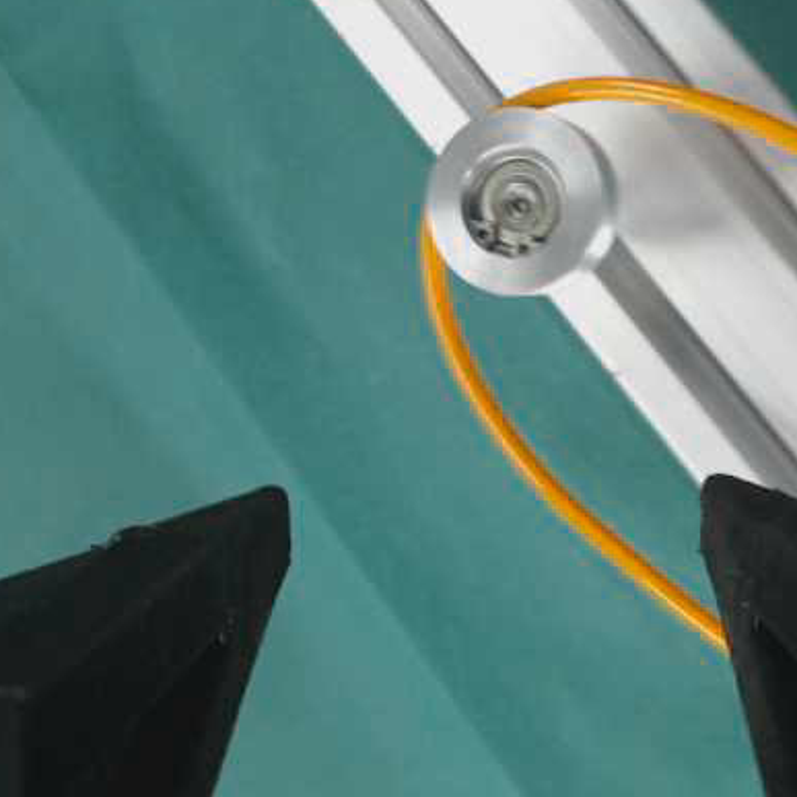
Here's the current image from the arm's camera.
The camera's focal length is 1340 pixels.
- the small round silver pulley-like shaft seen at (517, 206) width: 32 mm
